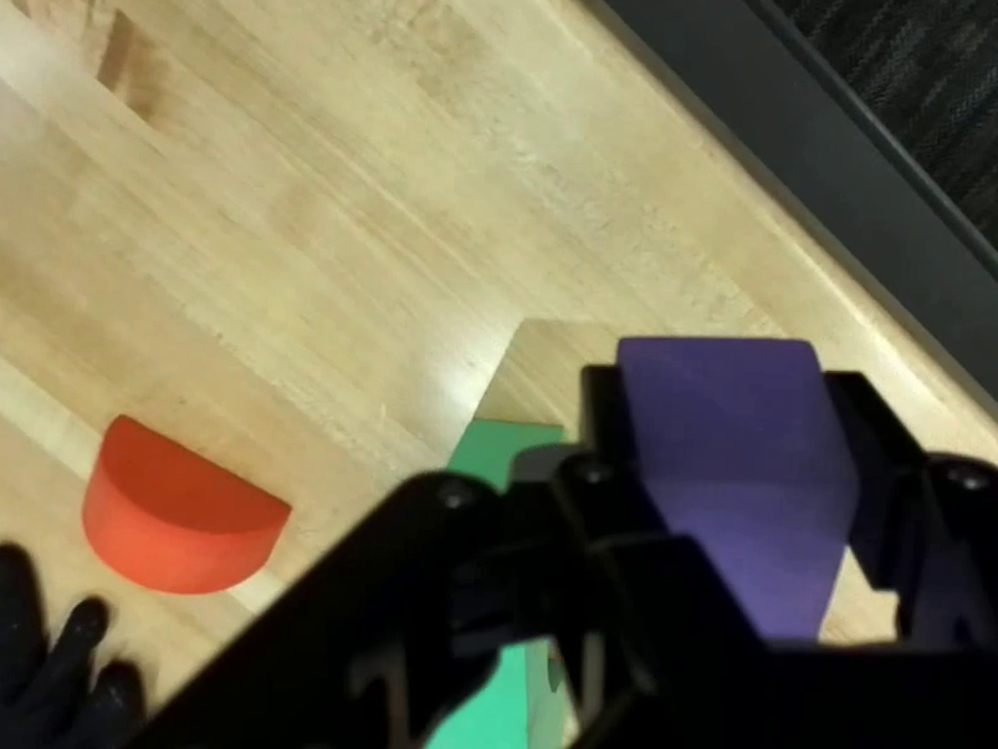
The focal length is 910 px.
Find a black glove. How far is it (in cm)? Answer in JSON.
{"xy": [0, 679], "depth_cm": 43.0}
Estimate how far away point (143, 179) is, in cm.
32.6
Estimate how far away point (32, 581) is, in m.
0.422
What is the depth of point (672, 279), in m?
0.305
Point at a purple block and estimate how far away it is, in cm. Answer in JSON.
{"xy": [738, 441], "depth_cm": 14.7}
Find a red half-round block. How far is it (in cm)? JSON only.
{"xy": [185, 516], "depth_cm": 34.8}
